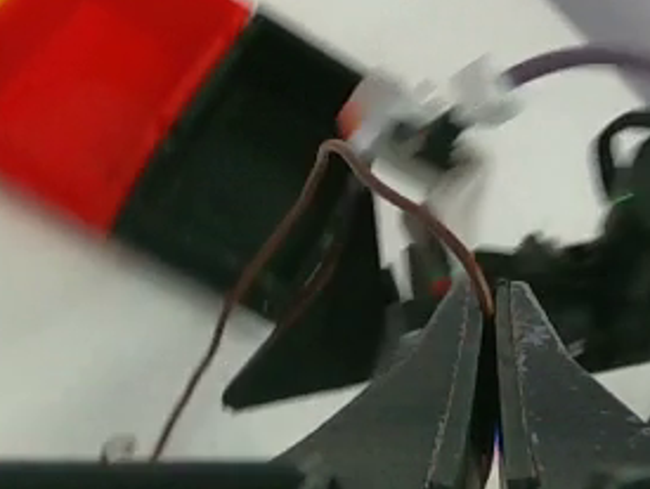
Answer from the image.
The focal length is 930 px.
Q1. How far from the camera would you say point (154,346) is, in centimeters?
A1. 60.2 centimeters from the camera.

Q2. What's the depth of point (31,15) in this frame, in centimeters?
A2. Point (31,15) sits about 62.1 centimeters away.

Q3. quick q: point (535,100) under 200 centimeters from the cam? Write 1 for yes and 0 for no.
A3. 1

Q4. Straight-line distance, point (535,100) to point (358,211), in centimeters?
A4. I get 44.0 centimeters.

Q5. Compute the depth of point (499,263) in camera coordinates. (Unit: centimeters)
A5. Point (499,263) sits about 36.9 centimeters away.

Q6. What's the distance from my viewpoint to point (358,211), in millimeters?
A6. Maybe 413 millimeters.

